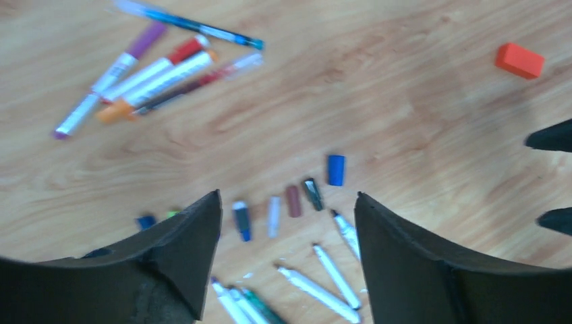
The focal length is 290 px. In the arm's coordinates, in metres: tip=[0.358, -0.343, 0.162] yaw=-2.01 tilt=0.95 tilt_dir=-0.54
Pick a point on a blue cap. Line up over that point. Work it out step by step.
Blue cap: at (336, 160)
Spot straight below the gripper: (268, 189)
Gap right in the image ≈ 0.068 m
Gap up in the image ≈ 0.030 m
Image right, in the arm's axes = (cos(yaw), sin(yaw)) = (cos(-2.01), sin(-2.01)) = (-0.425, -0.905)
Image up, in the arm's axes = (-sin(yaw), cos(yaw)) = (0.905, -0.425)
Move = gap right · image right + gap up · image up = 0.068 · (-0.425, -0.905) + 0.030 · (0.905, -0.425) = (-0.002, -0.074) m
Target = tip + move = (0.358, -0.343) + (-0.002, -0.074) = (0.356, -0.417) m
Length of the move = √((-0.002)² + (-0.074)²) = 0.074 m
Lined up already (within 0.02 m)? 0.074 ≥ 0.02, so no
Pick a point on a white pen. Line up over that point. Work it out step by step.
White pen: at (348, 293)
Spot straight below the gripper: (268, 189)
Gap right in the image ≈ 0.084 m
Gap up in the image ≈ -0.109 m
Image right, in the arm's axes = (cos(yaw), sin(yaw)) = (cos(-2.01), sin(-2.01)) = (-0.425, -0.905)
Image up, in the arm's axes = (-sin(yaw), cos(yaw)) = (0.905, -0.425)
Move = gap right · image right + gap up · image up = 0.084 · (-0.425, -0.905) + (-0.109) · (0.905, -0.425) = (-0.134, -0.030) m
Target = tip + move = (0.358, -0.343) + (-0.134, -0.030) = (0.224, -0.373) m
Length of the move = √((-0.134)² + (-0.030)²) = 0.137 m
Lined up already (within 0.02 m)? 0.137 ≥ 0.02, so no
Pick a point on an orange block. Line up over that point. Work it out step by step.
Orange block: at (519, 60)
Spot straight below the gripper: (268, 189)
Gap right in the image ≈ 0.283 m
Gap up in the image ≈ 0.148 m
Image right, in the arm's axes = (cos(yaw), sin(yaw)) = (cos(-2.01), sin(-2.01)) = (-0.425, -0.905)
Image up, in the arm's axes = (-sin(yaw), cos(yaw)) = (0.905, -0.425)
Move = gap right · image right + gap up · image up = 0.283 · (-0.425, -0.905) + 0.148 · (0.905, -0.425) = (0.014, -0.319) m
Target = tip + move = (0.358, -0.343) + (0.014, -0.319) = (0.372, -0.662) m
Length of the move = √(0.014² + (-0.319)²) = 0.319 m
Lined up already (within 0.02 m)? 0.319 ≥ 0.02, so no
